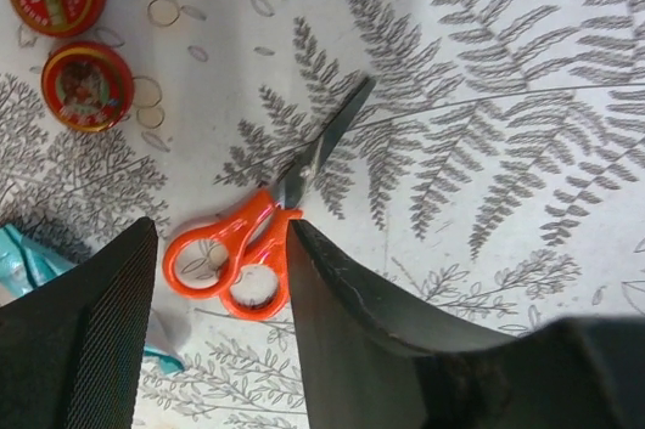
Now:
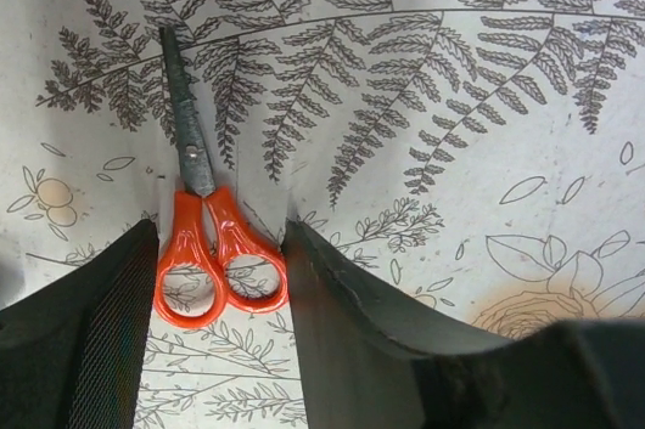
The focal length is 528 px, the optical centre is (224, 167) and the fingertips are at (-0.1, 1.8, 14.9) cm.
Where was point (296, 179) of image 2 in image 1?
[440, 236]
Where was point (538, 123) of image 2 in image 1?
out of view
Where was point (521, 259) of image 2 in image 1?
out of view
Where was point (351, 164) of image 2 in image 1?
[491, 222]
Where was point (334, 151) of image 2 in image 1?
[475, 211]
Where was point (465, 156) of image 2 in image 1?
[599, 210]
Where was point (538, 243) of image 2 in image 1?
out of view
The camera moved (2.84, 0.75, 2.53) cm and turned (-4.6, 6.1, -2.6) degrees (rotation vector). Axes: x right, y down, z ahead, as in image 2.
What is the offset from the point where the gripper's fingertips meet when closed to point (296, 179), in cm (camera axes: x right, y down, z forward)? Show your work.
Same point in image 1: (440, 236)
Lens distortion: small
With the camera's turn undone = (440, 236) rotated by (4.6, -6.1, 2.6) degrees = (373, 200)
Shift in x = 373 - 296 = 77 px
Pixels from centre = 373 - 224 = 149 px
Depth = (focal length * move right - pixels from centre * move ahead) / shift = (528 * 2.84 - 149 * 2.53) / 77 = (1499.52 - 376.97) / 77 = 1122.55 / 77 = 14.6 cm
Right of the camera = (x - centre x) * depth / focal length = (296 - 224) * 14.6 / 528 = 2.0 cm
Down from the camera = (y - centre y) * depth / focal length = (179 - 167) * 14.6 / 528 = 0.3 cm
Offset = (right, down, depth) - fingertips = (2.0, 0.3, 14.6) - (-0.1, 1.8, 14.9) = (2.1, -1.5, -0.3) cm
Between the fingers? maybe
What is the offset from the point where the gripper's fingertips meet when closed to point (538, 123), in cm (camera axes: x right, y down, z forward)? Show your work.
Same point in image 1: out of view, so can't triangulate
Depth ~ 13.2 cm
Right of the camera = (x - centre x) * depth / focal length = (538 - 224) * 13.2 / 528 = 7.9 cm
Down from the camera = (y - centre y) * depth / focal length = (123 - 167) * 13.2 / 528 = -1.1 cm
Offset = (right, down, depth) - fingertips = (7.9, -1.1, 13.2) - (-0.1, 1.8, 14.9) = (8.0, -2.9, -1.7) cm
Between the fingers? no
